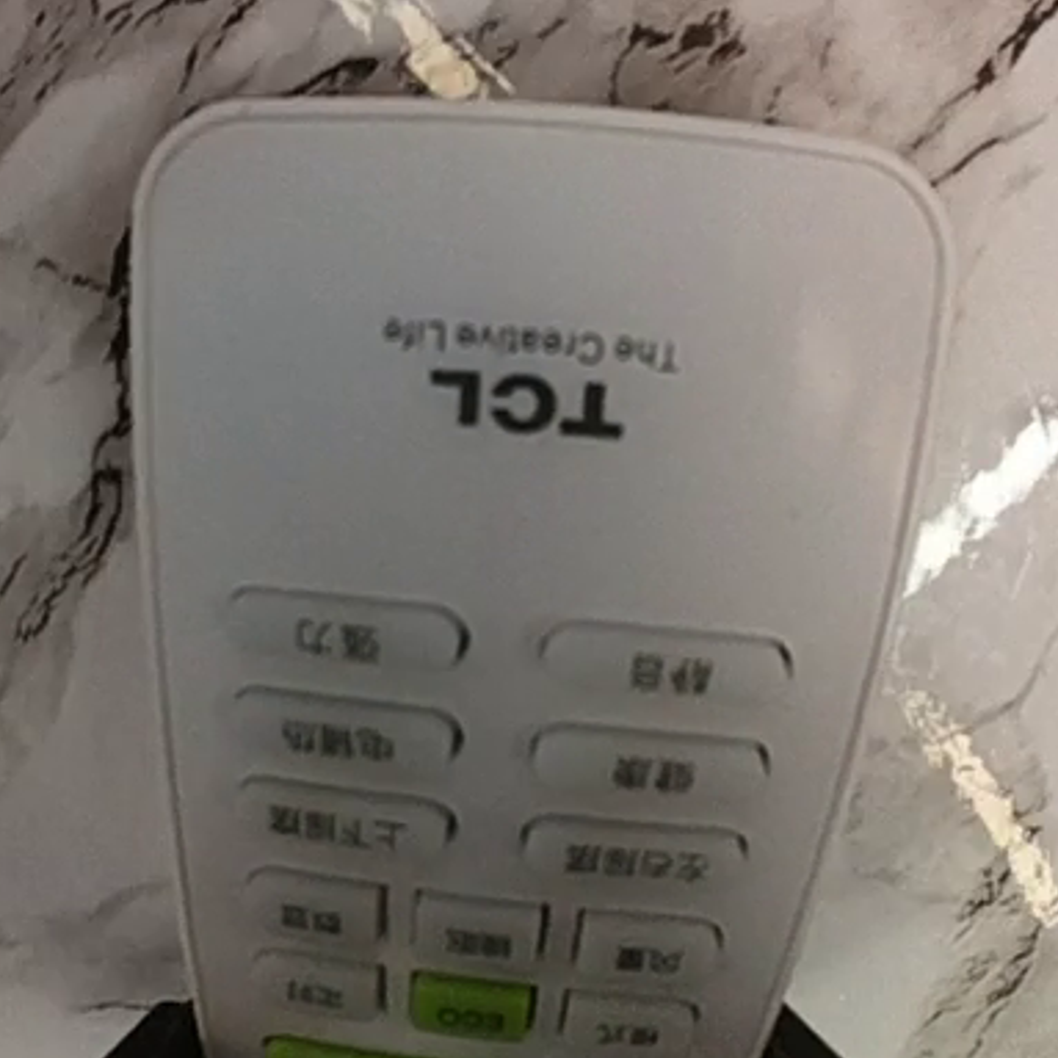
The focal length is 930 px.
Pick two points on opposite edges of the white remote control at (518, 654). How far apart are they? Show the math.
Actual span ≈ 5.4 cm
Endpoints: (156, 654), (877, 654)
Span in pixels = 877 − 156 = 721 px
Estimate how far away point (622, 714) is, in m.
0.07
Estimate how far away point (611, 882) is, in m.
0.07
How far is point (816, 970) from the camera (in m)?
0.10
